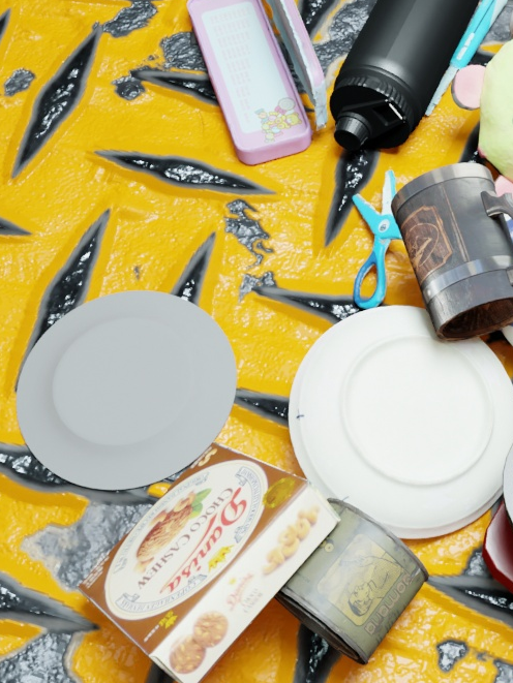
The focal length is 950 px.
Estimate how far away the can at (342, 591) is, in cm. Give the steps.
Opposite edges: (385, 529), (312, 631)
True span ~ 8.6 cm
Span in the image = sqrt((385 - 312)**2 + (631 - 529)**2) = 125 px
Distance from the camera = focal length * true span / span in the image = 950 * 8.6 / 125 = 65.4 cm
